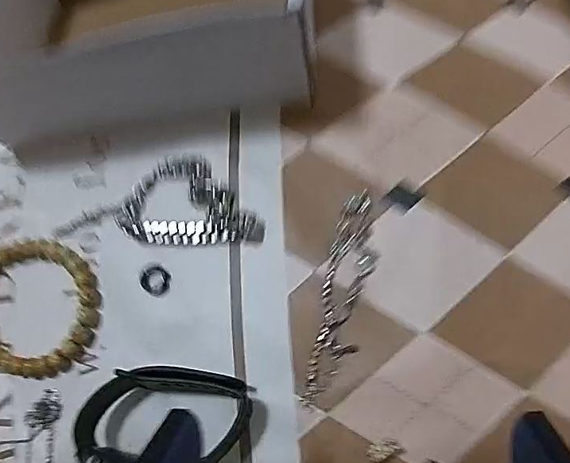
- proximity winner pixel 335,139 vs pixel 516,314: Pixel 516,314
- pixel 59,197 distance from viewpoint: 0.240 meters
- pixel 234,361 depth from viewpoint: 0.200 meters
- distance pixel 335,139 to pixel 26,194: 0.168 meters
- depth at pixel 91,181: 0.239 meters
